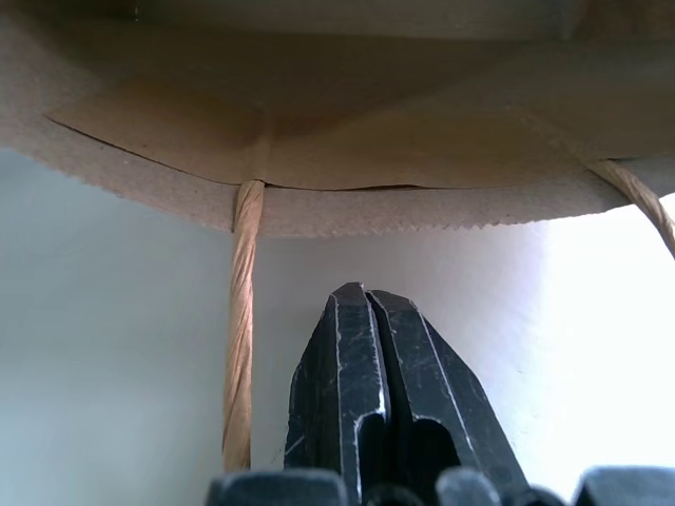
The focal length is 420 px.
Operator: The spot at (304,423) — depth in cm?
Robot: 6.1 cm
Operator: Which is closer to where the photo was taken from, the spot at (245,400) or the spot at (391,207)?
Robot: the spot at (245,400)
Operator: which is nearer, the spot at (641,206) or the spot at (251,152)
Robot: the spot at (641,206)
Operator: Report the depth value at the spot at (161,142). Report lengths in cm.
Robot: 10.5 cm
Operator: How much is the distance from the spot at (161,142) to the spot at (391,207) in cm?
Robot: 6.0 cm
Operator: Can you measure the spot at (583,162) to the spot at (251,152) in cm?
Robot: 8.3 cm
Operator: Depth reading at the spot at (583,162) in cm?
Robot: 10.0 cm
